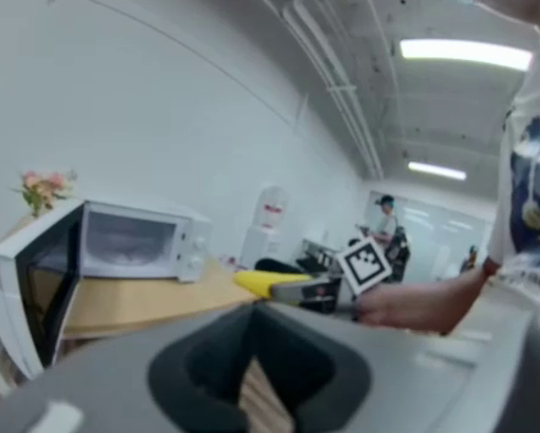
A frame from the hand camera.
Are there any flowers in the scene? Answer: Yes, there are pink flowers at the left side.
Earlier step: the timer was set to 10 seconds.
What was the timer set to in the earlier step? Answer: 10 seconds
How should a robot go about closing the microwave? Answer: Push the open door gently from its outer side and swing it on its hinge until it shuts.
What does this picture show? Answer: A wide-angle view of a white-walled room with an open microwave on a wooden surface, pink flowers, a water dispenser, someone's arm near a black-and-white square marker, and a person in a cap in the background.
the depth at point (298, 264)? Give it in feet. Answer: roughly 8.7 feet
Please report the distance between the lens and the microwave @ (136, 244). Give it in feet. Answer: roughly 2.2 feet
